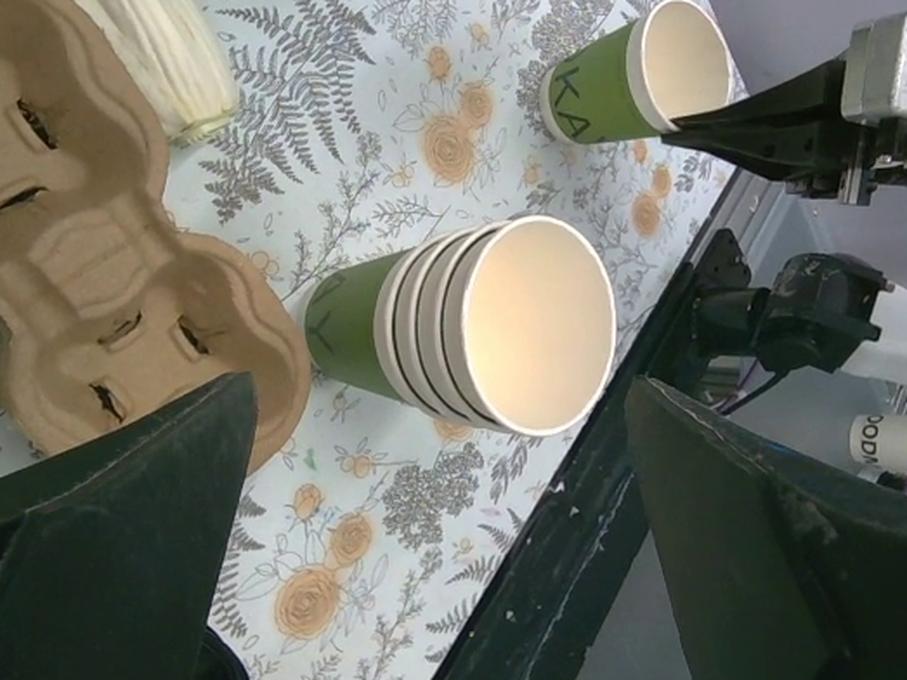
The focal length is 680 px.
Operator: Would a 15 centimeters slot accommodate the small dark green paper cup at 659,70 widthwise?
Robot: Yes.
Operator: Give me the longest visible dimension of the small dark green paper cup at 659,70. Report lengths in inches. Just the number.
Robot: 5.1
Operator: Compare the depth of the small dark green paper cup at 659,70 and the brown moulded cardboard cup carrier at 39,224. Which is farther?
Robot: small dark green paper cup
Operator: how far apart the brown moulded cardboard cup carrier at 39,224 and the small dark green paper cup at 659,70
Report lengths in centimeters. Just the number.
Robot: 37.8
